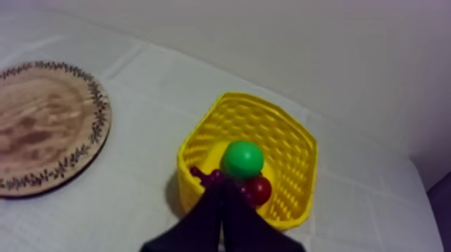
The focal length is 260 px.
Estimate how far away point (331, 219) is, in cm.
43.8
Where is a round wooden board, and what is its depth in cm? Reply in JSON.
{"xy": [55, 108], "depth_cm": 37.5}
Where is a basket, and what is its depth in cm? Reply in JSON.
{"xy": [243, 118], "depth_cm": 44.2}
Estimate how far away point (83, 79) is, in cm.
43.7
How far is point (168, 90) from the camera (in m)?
0.52
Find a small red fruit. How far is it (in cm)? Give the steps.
Pixel: (259, 187)
Endpoints: (254, 178), (266, 201)
Apparent size = √((266 - 254)² + (201 - 178)²) = 26 px
Actual size ≈ 4.0 cm
Depth = focal length · actual size / apparent size = 260 · 4.0 / 26 = 40.0 cm
